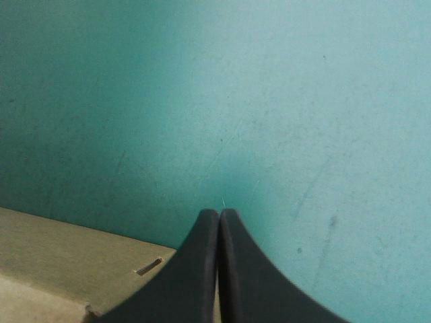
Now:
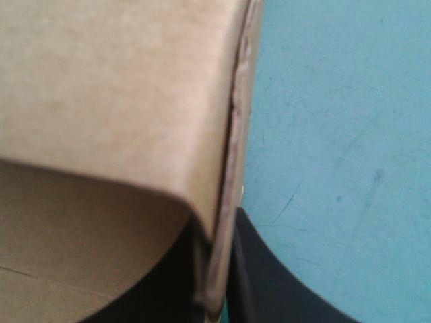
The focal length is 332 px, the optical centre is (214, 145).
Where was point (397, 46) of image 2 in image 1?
[342, 83]
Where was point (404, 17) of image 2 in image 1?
[347, 49]
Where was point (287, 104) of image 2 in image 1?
[241, 164]
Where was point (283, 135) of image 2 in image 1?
[241, 196]
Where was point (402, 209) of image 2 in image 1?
[357, 250]
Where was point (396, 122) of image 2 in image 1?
[347, 165]
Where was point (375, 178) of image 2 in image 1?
[331, 225]
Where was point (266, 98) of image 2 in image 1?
[220, 161]
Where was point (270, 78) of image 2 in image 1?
[221, 139]
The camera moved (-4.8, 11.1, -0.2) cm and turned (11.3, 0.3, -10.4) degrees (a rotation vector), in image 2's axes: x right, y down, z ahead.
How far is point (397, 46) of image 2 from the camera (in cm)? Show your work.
Match in image 1: (342, 83)
Lens distortion: small
With the camera's turn undone = (342, 83) rotated by (-11.3, -0.3, 10.4) degrees = (342, 172)
Parallax in y = 172 - 46 = 126 px
Pixels from centre = 172 - 145 = 27 px
Depth = (focal length * move down - pixels from centre * move ahead) / parallax = (332 * 11.1 - 27 * (-0.2)) / 126 = (3685.2 - (-5.4)) / 126 = 3690.6 / 126 = 29.3 cm
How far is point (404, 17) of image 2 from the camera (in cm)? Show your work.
Match in image 1: (347, 49)
Lens distortion: small
With the camera's turn undone = (347, 49) rotated by (-11.3, -0.3, 10.4) degrees = (350, 141)
Parallax in y = 141 - 17 = 124 px
Pixels from centre = 141 - 145 = -4 px
Depth = (focal length * move down - pixels from centre * move ahead) / parallax = (332 * 11.1 - (-4) * (-0.2)) / 124 = (3685.2 - 0.8) / 124 = 3684.4 / 124 = 29.7 cm
